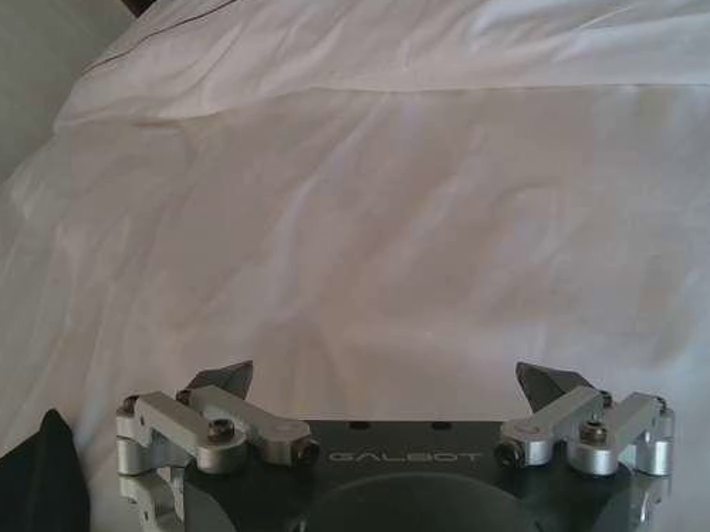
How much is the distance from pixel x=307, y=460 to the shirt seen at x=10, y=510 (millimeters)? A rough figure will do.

362

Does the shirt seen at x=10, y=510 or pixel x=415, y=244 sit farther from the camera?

shirt seen at x=10, y=510

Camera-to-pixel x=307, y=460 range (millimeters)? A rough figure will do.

121

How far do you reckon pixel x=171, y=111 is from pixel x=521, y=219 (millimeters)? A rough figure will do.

710

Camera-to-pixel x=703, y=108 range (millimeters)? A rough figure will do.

263

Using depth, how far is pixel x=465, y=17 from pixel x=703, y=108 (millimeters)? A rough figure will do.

173

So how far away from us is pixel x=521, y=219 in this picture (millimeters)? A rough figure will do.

288

